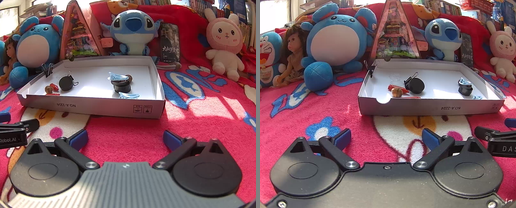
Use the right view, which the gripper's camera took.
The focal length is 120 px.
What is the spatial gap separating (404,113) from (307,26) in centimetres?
38.2

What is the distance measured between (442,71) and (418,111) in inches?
9.47

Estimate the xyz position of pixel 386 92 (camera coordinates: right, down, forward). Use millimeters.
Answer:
(-1, -17, 248)

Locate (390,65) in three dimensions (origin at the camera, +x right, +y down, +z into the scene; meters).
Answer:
(0.009, -0.110, 0.365)

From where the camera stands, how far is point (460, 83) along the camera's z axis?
23.3cm

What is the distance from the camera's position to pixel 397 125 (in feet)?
0.574

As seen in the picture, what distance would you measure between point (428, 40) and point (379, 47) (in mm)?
169

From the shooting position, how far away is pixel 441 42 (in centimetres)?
32.8

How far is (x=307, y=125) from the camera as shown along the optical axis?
16.8 cm

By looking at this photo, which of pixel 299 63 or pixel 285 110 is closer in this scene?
pixel 285 110

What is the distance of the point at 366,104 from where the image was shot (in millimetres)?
178

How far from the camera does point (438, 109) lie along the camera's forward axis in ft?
0.584

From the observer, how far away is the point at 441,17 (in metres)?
0.378

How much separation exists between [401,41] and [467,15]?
0.466m

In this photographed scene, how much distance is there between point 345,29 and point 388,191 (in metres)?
0.362

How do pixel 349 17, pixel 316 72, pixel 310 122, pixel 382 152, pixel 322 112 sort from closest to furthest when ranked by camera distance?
1. pixel 382 152
2. pixel 310 122
3. pixel 322 112
4. pixel 316 72
5. pixel 349 17

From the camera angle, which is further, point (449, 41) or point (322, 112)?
point (449, 41)

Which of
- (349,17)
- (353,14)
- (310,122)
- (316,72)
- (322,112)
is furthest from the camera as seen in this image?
(353,14)

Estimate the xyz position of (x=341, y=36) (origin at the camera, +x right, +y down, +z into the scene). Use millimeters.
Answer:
(-128, -182, 284)

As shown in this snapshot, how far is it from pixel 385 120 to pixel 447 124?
0.100m

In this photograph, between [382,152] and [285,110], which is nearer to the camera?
[382,152]

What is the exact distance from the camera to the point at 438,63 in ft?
1.159

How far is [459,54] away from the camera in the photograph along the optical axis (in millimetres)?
412
